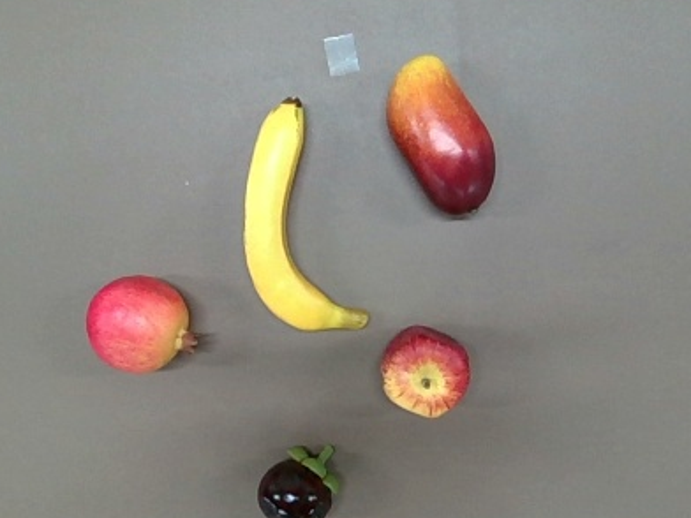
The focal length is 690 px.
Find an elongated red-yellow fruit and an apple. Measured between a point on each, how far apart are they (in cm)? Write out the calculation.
Elongated red-yellow fruit: pixel (441, 138), depth ≈ 49.0 cm
Apple: pixel (427, 370), depth ≈ 51.5 cm
Offset across the image ≈ 17.0 cm
Depth offset = 51.5 - 49.0 = 2.5 cm
Total distance = sqrt(offset across the image^2 + depth offset^2) = sqrt(17.0^2 + 2.5^2) = 17.2 cm
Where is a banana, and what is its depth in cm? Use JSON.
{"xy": [286, 291], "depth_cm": 53.7}
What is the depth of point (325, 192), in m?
0.556
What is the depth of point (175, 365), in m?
0.586
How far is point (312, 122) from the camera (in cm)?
54.7
